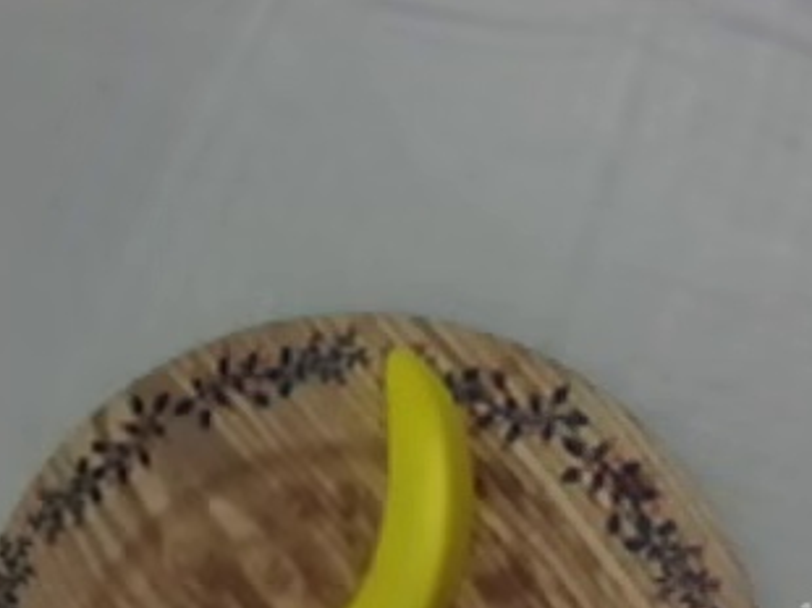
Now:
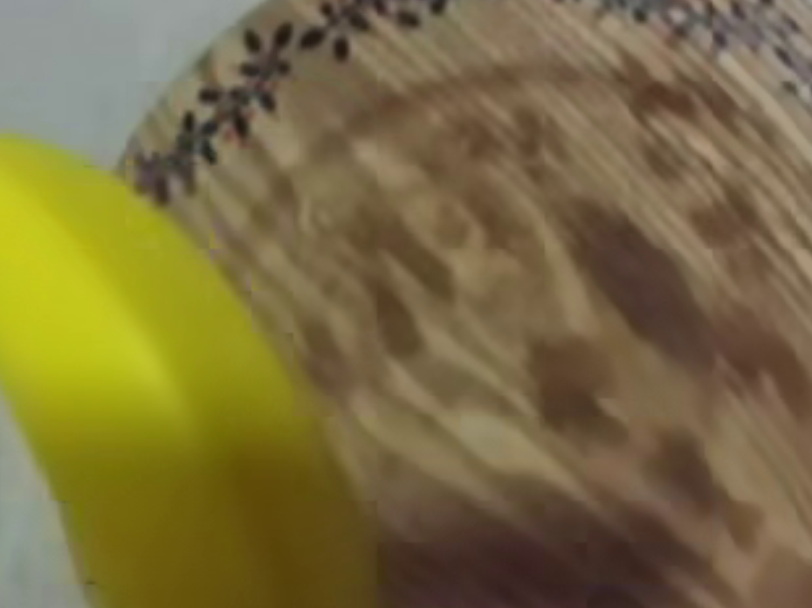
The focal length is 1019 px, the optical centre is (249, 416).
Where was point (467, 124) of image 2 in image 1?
[299, 490]
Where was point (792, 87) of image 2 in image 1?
[575, 473]
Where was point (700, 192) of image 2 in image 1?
[486, 559]
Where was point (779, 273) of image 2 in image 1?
out of view
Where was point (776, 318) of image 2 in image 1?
out of view
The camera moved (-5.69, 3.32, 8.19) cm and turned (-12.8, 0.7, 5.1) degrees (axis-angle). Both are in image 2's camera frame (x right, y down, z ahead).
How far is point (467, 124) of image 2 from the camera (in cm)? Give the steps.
Same point in image 1: (299, 490)
Lens distortion: too large to triangulate
Depth by eye ≈ 31.2 cm
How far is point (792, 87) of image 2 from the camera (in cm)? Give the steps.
Same point in image 1: (575, 473)
Lens distortion: too large to triangulate
Depth by eye ≈ 27.1 cm
